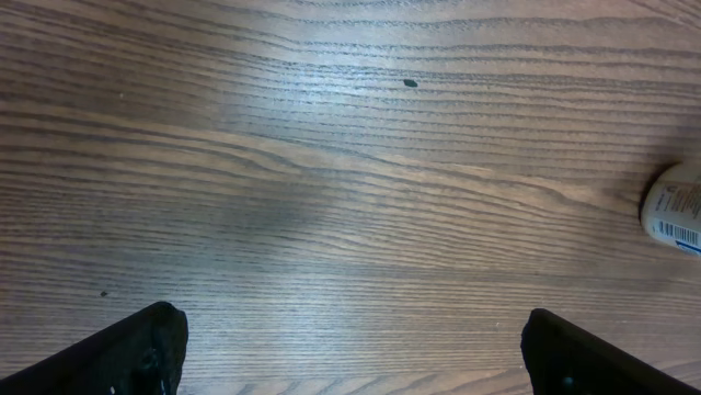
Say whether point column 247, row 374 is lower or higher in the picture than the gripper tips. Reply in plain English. In the picture, point column 247, row 374 appears lower than the gripper tips.
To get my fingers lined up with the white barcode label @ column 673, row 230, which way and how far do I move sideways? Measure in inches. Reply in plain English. 9.5 inches right.
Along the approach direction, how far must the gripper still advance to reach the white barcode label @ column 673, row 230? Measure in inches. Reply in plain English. 6.1 inches along the approach axis.
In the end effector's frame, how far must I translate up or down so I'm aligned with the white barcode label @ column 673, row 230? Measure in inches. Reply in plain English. Move 2.6 inches down.
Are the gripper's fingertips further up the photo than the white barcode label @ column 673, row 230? No.
